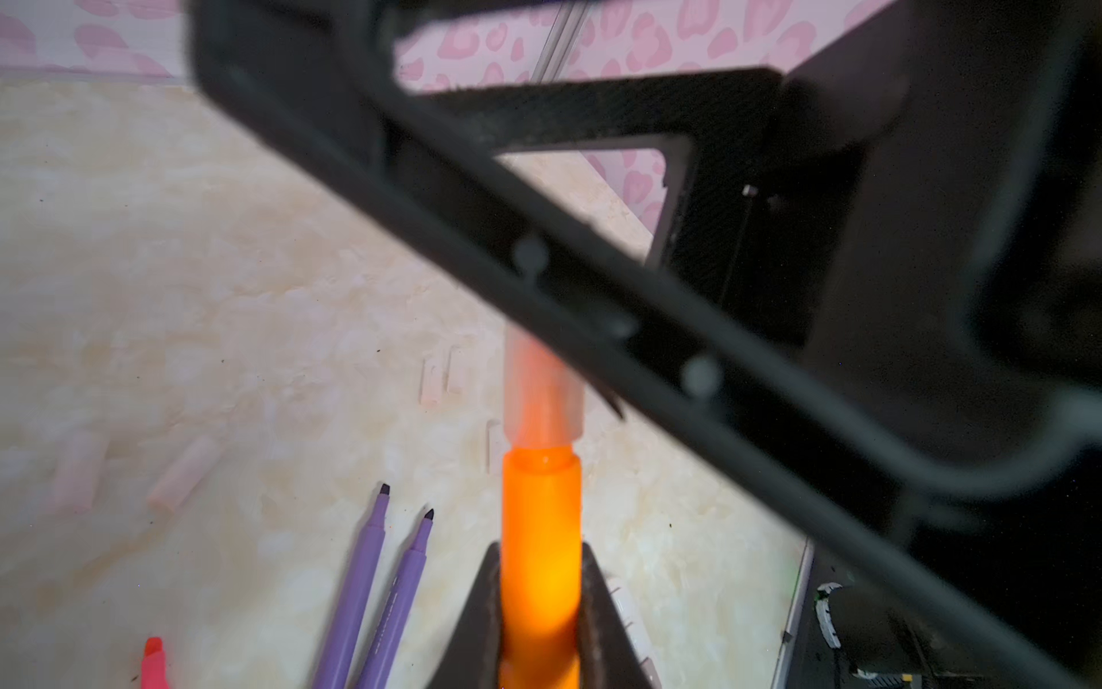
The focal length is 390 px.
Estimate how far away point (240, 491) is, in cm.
22.6
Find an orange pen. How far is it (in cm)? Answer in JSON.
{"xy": [537, 642], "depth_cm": 6.3}
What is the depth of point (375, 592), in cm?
23.0
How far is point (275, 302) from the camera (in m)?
0.293
